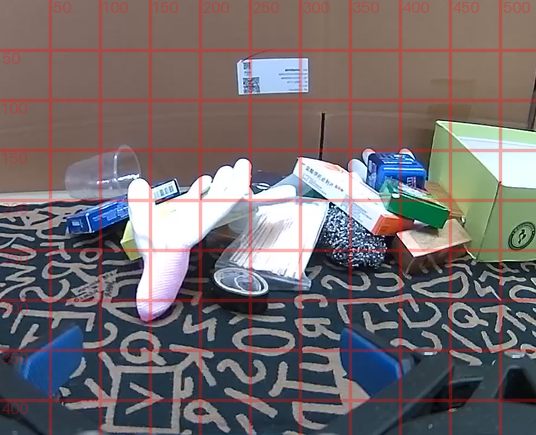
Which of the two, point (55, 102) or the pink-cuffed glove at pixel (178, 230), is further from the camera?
point (55, 102)
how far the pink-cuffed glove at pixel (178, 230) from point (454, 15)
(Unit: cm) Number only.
42.6
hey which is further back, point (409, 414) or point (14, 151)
point (14, 151)
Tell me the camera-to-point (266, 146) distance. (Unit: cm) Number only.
48.8
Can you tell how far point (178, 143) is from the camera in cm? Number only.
47.1
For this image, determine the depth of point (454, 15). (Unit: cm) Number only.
42.4
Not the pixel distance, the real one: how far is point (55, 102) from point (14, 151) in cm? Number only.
9.5
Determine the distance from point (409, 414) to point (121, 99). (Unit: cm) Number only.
45.0
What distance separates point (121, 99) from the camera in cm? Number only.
43.4
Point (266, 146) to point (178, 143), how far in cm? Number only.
10.5
